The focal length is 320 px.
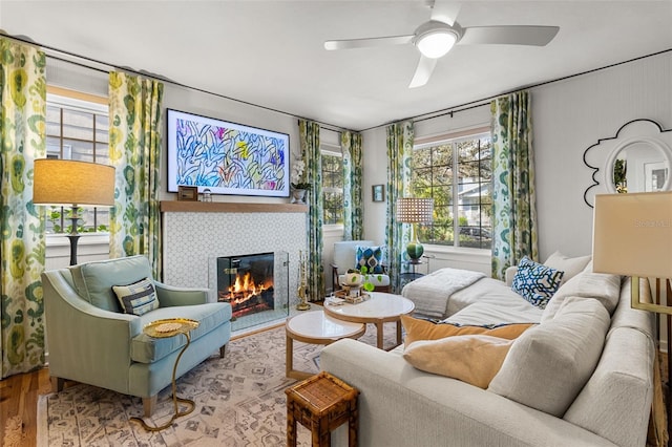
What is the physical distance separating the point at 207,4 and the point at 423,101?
103 inches

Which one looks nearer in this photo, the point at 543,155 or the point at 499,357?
the point at 499,357

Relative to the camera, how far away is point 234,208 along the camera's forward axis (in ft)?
11.8

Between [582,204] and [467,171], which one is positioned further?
[467,171]

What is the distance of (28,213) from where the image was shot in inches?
99.0

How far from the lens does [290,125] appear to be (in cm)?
439

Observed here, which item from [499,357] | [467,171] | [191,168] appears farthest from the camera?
[467,171]

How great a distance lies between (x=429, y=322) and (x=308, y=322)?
139 cm

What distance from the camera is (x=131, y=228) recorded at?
117 inches

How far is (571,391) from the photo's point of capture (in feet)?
2.93

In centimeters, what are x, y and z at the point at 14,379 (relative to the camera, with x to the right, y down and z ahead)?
(-240, 116, 241)

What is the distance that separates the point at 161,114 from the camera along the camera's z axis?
3199 millimetres

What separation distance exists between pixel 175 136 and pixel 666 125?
14.9 ft

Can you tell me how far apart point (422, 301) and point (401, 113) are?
8.49 feet

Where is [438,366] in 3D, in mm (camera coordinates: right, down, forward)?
(339, 475, 1073)

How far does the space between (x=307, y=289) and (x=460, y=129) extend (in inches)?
115

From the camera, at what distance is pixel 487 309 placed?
2.60m

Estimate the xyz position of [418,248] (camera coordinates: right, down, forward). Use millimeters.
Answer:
(1057, 316, 4152)

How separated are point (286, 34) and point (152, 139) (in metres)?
1.67

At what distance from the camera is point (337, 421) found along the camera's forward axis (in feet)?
3.67

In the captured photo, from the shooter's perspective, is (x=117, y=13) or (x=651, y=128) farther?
(x=651, y=128)

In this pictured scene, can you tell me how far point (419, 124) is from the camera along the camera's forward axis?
457 cm

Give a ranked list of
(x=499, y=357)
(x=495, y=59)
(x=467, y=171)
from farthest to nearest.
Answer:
(x=467, y=171) > (x=495, y=59) > (x=499, y=357)
